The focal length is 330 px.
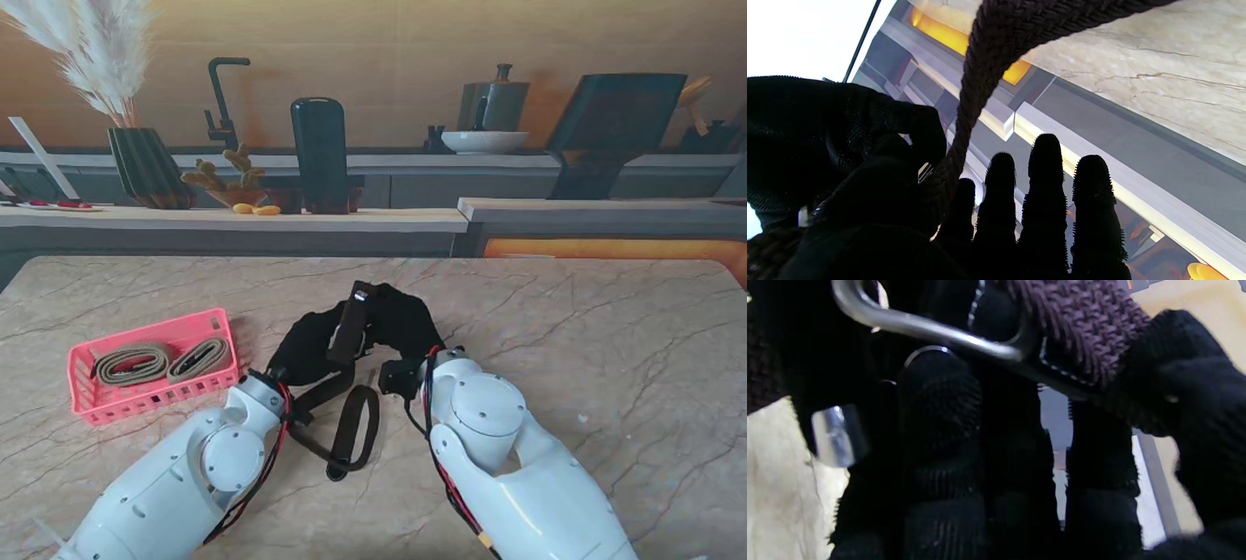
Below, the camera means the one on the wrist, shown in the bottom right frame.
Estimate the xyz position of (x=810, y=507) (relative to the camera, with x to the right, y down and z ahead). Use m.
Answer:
(-0.150, 0.070, 0.276)

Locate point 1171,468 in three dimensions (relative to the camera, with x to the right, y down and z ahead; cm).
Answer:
(19.4, 5.4, 36.4)

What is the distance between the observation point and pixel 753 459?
236mm

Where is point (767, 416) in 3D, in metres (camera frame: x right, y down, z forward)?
(-0.171, -0.003, 0.251)

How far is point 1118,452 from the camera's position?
11.3 centimetres

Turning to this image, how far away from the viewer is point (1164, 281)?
1.338 feet

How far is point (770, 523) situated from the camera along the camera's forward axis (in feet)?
0.790

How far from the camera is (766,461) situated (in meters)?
0.245

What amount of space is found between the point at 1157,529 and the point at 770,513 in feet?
1.164

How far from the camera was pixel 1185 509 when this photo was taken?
0.352m

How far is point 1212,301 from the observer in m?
0.379

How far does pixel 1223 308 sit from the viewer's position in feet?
1.223

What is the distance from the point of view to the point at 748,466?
0.760 ft
